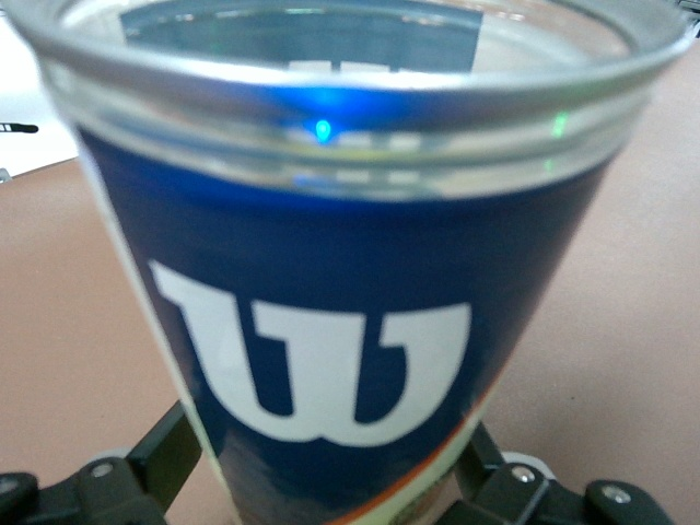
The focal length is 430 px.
### Which way, up or down in its own camera frame, should the end effector shift to point directly at the can at (327, 263)?
Needs to go up.

